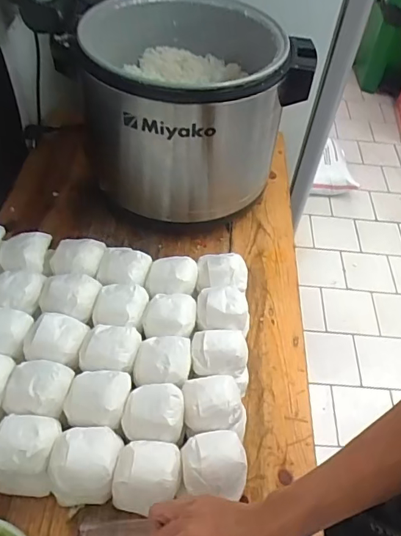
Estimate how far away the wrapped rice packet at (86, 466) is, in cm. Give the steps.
Edge pixels: (84, 427), (84, 505)
Physical size ≈ 9.6 cm
Size in the image = 505 - 427 = 78 px
Focal length ≈ 460 px
Depth = focal length · physical size / size in the image = 460 · 9.6 / 78 = 56.6 cm
